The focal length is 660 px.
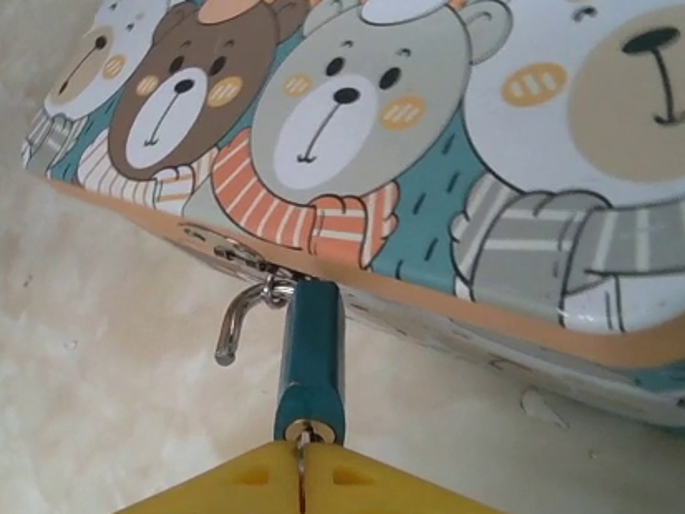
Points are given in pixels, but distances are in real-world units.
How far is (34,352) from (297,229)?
202 millimetres

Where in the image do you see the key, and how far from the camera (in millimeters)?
(299,450), 88 millimeters

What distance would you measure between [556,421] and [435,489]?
0.077 meters

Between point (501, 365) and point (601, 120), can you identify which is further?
point (501, 365)

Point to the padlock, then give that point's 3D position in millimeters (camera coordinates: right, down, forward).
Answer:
(309, 353), at (-5, 15, 105)

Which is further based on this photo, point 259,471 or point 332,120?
point 332,120

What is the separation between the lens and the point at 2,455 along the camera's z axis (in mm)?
246

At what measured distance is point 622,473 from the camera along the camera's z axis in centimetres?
13.6

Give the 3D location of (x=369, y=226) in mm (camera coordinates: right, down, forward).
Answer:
(4, -5, 99)

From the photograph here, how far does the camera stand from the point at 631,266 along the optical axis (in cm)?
7.6

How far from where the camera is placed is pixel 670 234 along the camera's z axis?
7.5 cm

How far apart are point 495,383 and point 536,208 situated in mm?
80

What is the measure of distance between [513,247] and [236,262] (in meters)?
0.078

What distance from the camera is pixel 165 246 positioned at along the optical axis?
0.801 ft

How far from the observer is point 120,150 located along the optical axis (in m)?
0.147

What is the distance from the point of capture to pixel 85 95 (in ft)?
0.553

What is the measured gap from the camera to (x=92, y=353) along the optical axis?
0.241 metres

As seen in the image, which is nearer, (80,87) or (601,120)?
(601,120)

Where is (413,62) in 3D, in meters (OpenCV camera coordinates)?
(0.012, -0.032, 0.108)
